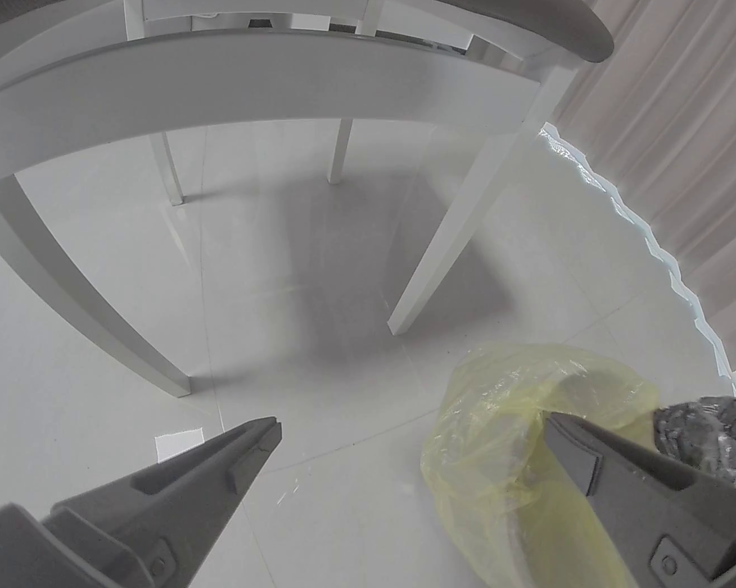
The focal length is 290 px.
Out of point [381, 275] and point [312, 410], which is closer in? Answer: The closer one is point [312, 410].
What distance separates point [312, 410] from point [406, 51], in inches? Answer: It comes to 15.7 inches.
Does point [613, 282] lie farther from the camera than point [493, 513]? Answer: yes
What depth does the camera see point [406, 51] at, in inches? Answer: It's about 4.2 inches away.
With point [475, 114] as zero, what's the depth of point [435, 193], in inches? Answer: Close to 20.9 inches.
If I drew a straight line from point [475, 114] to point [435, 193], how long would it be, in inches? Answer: My estimate is 22.0 inches.
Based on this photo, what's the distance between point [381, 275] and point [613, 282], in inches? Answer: About 27.4 inches, straight-line.
